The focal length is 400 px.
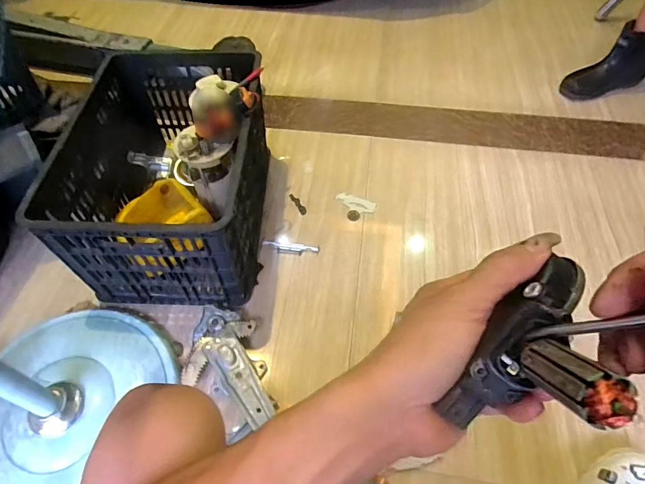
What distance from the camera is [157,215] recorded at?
2.977 feet

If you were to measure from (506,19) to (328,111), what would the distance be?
0.753 meters

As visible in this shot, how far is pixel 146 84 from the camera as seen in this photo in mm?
885

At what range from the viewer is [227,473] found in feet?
0.718

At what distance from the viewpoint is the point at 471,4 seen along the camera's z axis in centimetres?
147.2

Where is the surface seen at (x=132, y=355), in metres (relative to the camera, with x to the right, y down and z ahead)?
(-0.352, 0.211, 0.719)

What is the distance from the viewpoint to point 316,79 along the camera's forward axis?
4.033 ft

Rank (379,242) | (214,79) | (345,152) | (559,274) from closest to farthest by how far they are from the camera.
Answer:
1. (559,274)
2. (214,79)
3. (379,242)
4. (345,152)

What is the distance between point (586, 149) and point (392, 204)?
1.754 feet

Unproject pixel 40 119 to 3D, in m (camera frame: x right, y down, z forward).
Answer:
(-0.608, -0.263, 0.824)

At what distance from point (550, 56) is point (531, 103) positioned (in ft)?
0.786

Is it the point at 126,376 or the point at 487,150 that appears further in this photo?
the point at 487,150

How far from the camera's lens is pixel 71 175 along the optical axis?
70.3 cm

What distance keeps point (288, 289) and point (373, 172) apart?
15.07 inches

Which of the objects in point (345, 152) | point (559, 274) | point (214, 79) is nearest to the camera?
point (559, 274)

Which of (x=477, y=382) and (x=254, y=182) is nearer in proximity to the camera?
(x=477, y=382)

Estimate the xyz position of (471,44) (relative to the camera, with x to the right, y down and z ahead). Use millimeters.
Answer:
(468, -628, 1315)

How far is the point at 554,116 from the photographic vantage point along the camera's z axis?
114.0cm

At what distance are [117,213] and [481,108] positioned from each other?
998 millimetres

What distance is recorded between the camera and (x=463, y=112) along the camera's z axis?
110.8cm

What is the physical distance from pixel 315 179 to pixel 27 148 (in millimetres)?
608

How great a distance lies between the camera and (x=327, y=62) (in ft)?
4.199

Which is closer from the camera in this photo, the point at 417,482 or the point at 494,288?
the point at 494,288
